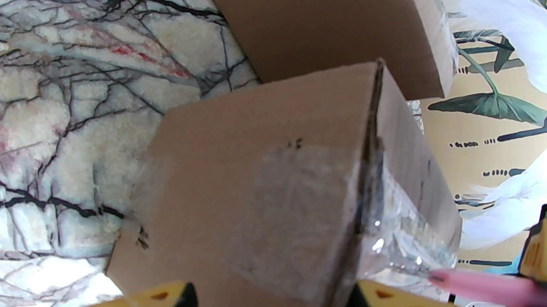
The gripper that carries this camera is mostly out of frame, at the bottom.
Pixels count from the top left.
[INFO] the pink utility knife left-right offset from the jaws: 9.2 centimeters to the right
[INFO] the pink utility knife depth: 7.4 centimeters
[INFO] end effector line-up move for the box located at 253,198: 0.0 centimeters to the right and 1.2 centimeters up
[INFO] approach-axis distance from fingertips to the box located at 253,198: 3.1 centimeters
